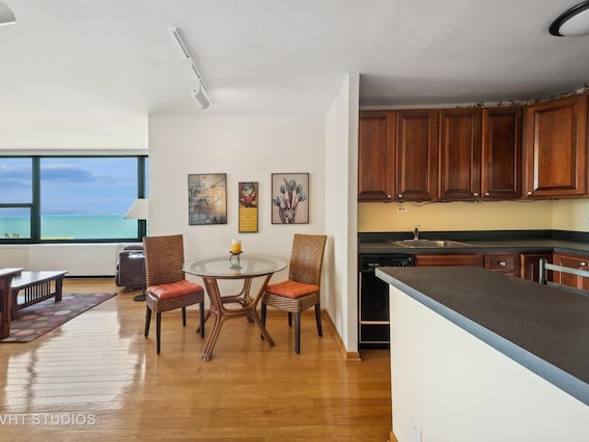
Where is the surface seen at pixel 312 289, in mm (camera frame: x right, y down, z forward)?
(164, 653, 2658)

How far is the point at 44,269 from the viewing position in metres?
4.71

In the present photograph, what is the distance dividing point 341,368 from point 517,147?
2.63 metres

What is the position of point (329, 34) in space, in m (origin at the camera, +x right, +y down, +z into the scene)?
(0.22, -1.21, 1.82)

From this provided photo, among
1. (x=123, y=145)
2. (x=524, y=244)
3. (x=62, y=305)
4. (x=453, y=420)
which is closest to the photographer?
(x=453, y=420)

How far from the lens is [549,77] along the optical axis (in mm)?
2542

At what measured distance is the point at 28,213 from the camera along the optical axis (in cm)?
497

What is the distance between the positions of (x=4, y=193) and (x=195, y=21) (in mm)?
5857

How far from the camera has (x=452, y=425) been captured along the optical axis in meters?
1.00

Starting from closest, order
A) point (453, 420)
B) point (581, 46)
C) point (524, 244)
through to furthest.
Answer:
point (453, 420) → point (581, 46) → point (524, 244)

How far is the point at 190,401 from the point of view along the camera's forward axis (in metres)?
1.81

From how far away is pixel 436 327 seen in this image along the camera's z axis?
1.10m

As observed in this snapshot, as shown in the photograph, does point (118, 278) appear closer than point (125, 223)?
Yes

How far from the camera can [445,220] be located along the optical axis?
3142 mm

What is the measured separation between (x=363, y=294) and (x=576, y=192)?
2034 mm

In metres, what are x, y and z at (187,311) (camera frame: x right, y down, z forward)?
(-1.29, 1.08, 3.25)

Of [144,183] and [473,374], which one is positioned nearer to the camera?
[473,374]

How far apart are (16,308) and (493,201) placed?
18.0ft

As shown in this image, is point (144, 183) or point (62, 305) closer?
point (62, 305)

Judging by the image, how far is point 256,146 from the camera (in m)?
3.31

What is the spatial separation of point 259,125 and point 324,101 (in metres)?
0.82

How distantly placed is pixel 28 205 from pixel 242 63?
544 cm

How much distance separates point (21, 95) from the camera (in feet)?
8.58
